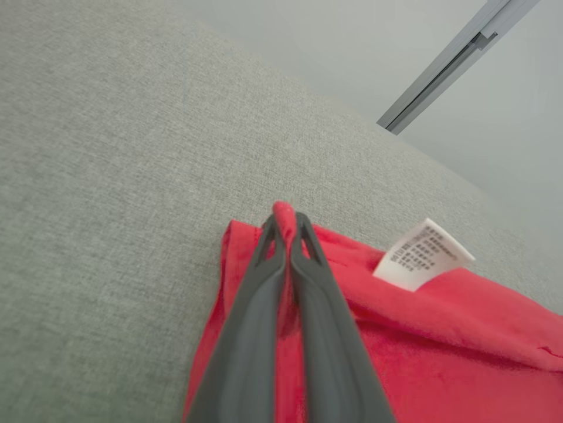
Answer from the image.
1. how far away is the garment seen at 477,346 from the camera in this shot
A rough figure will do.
7 in.
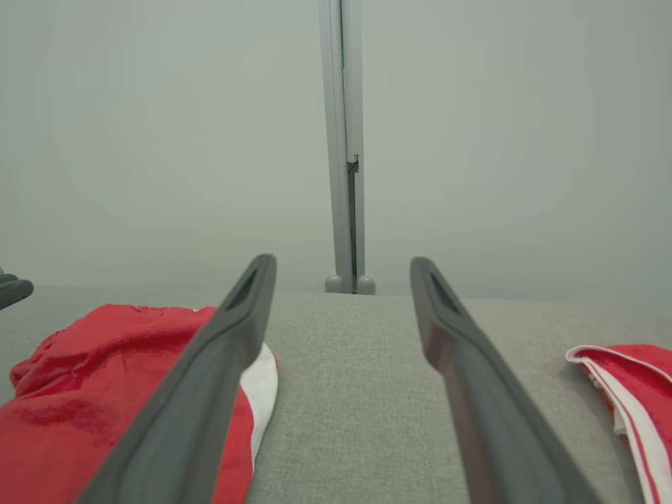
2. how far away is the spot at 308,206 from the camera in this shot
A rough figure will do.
28 in.
